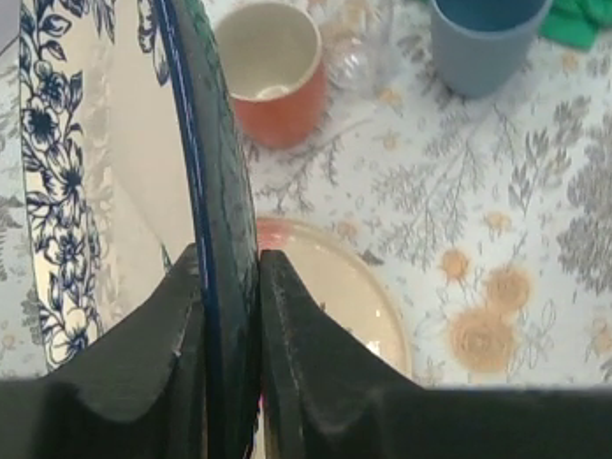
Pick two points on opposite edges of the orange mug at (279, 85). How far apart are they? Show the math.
Actual size ≈ 10.9 cm
Endpoints: (259, 3), (294, 144)
Size in the image = √((294 − 259)² + (144 − 3)²) = 145 px
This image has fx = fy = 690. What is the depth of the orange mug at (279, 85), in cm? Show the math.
Distance = focal length × actual size / size in the image = 690 × 10.9 / 145 = 51.9 cm
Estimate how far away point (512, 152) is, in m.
0.515
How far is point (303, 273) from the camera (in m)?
0.496
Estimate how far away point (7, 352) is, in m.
0.533
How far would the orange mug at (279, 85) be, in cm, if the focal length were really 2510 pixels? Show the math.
Distance = focal length × actual size / size in the image = 2510 × 10.9 / 145 = 188.7 cm
